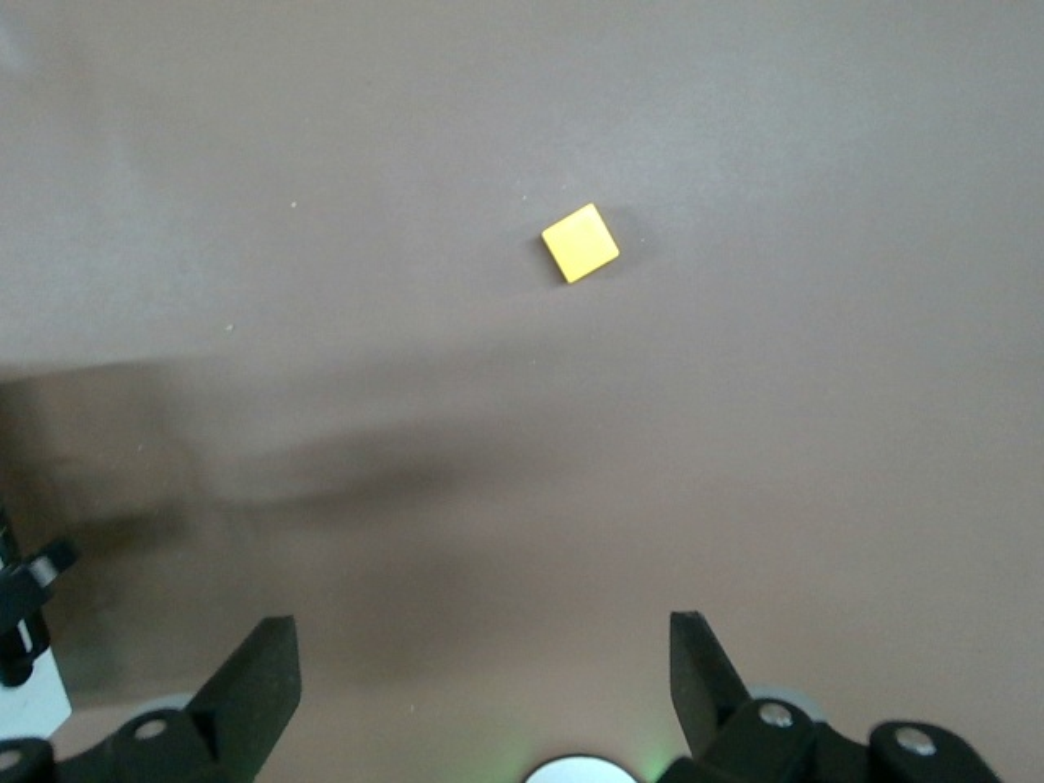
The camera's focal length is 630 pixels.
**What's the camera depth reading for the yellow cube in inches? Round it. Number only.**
21

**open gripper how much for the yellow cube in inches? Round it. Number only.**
2

